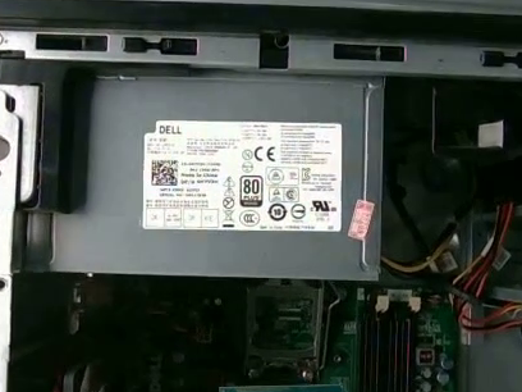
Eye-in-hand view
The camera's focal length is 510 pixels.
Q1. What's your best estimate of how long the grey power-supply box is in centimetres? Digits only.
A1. 11.4

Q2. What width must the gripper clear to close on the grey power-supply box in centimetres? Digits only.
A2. 7.9

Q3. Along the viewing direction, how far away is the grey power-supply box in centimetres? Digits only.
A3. 19.8

